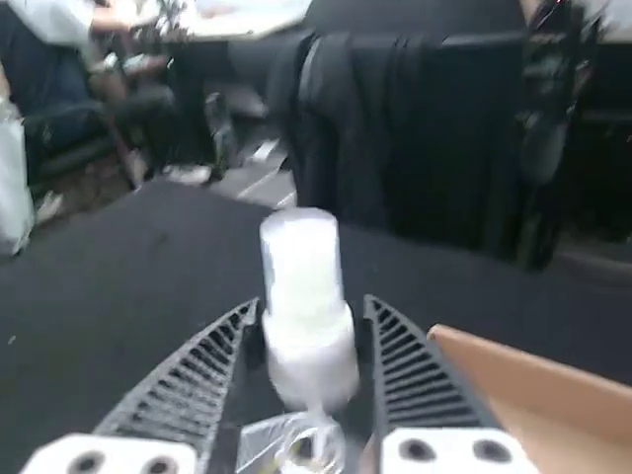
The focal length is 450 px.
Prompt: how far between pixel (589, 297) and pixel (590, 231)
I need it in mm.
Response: 1276 millimeters

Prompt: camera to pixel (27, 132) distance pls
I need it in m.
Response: 1.602 meters

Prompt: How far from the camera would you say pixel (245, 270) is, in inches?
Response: 19.6 inches

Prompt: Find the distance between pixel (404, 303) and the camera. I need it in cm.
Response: 42.5 centimeters

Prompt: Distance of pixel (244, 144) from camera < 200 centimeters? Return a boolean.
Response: false

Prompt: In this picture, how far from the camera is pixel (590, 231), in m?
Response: 1.481 meters

